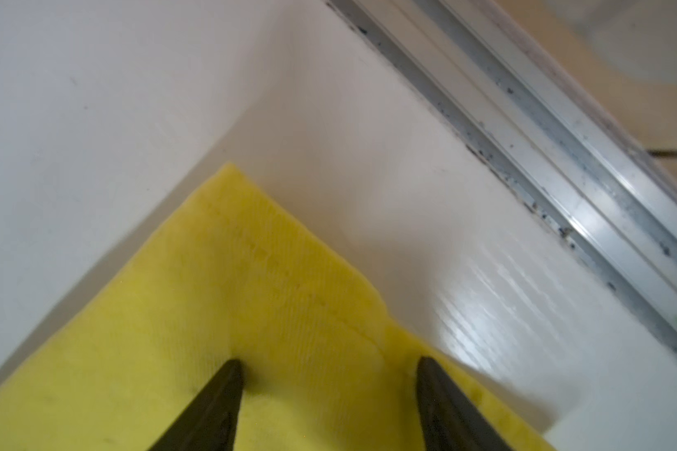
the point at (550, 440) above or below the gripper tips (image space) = below
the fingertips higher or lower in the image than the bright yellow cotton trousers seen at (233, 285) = lower
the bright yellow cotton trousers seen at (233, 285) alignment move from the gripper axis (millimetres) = left 34 and up 23
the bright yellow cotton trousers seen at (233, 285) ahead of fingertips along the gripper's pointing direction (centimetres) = 2
